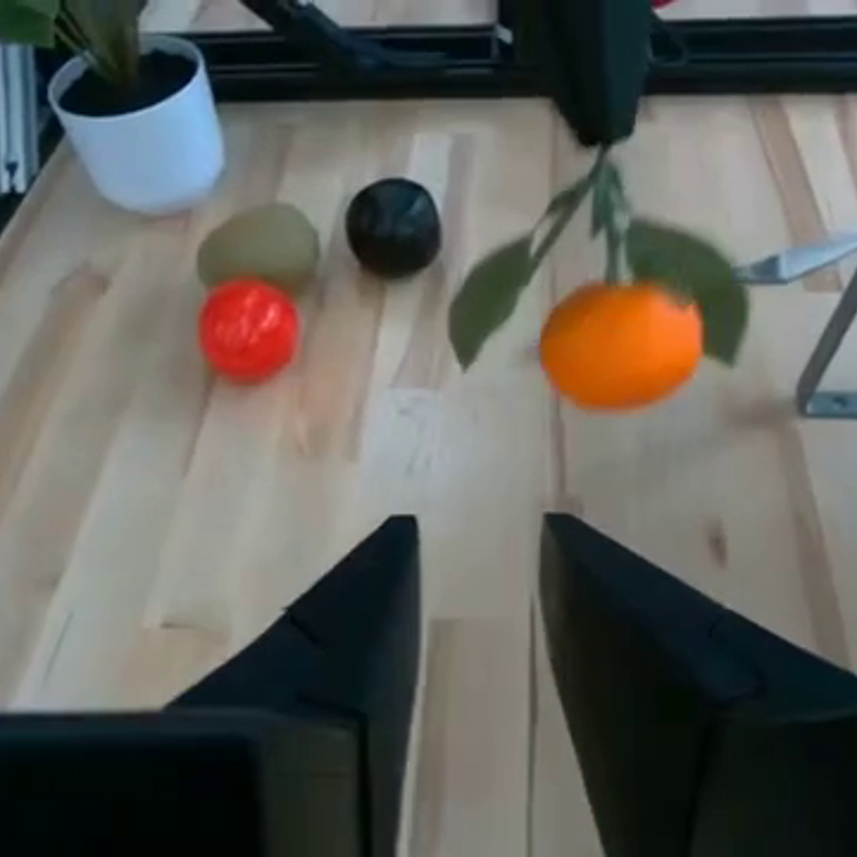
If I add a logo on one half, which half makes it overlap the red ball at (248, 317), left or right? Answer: left
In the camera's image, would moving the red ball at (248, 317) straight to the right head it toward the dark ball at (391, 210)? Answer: yes
